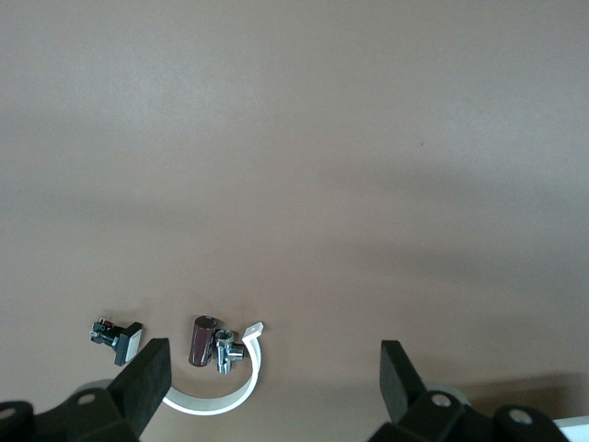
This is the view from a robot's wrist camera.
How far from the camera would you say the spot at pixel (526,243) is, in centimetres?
Roughly 44.7 cm.
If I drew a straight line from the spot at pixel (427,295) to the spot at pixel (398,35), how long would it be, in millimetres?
Close to 317 mm.
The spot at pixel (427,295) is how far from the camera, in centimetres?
The camera is 46.8 cm from the spot at pixel (427,295).
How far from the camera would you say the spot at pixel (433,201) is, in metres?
0.437 m, roughly.
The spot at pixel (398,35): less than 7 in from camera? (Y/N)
N
